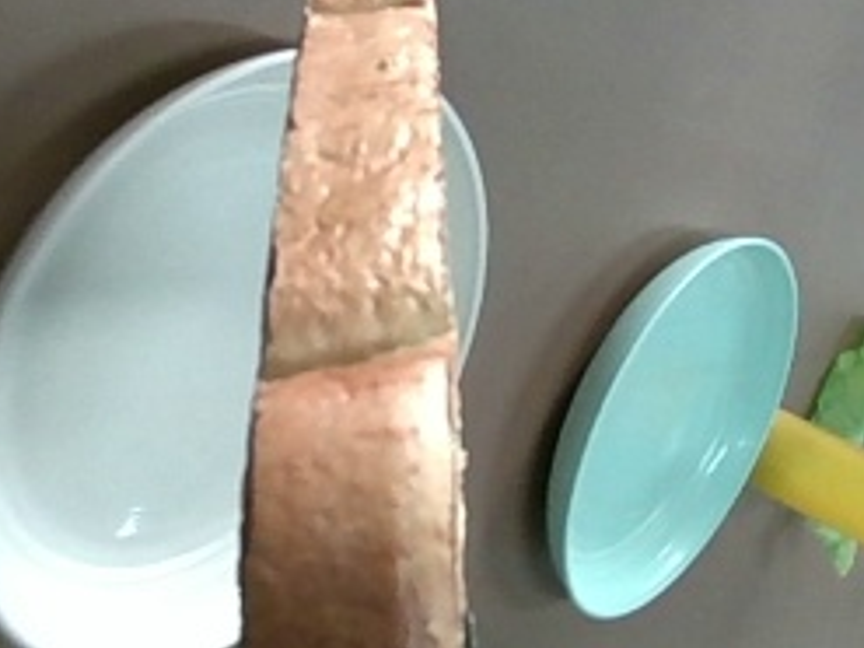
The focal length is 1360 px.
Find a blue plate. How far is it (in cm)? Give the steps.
Location: (676, 401)
Opposite edges: (577, 603), (759, 239)
Apparent span = √((759 - 577)² + (603 - 239)²) = 407 px
Real span ≈ 19.2 cm
Depth = focal length · real span / apparent span = 1360 · 19.2 / 407 = 64.2 cm
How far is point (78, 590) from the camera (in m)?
0.381
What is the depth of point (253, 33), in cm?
38.7
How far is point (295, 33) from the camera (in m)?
0.399
